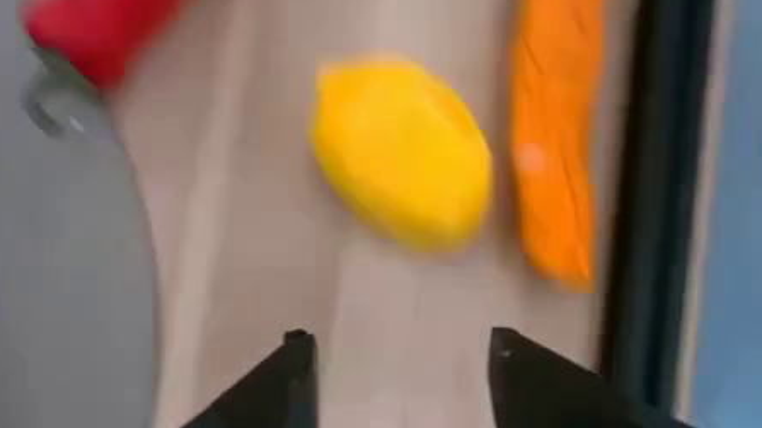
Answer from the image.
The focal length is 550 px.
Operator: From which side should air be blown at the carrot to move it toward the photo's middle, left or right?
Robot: Right.
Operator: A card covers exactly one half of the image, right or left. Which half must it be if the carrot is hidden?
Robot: Right.
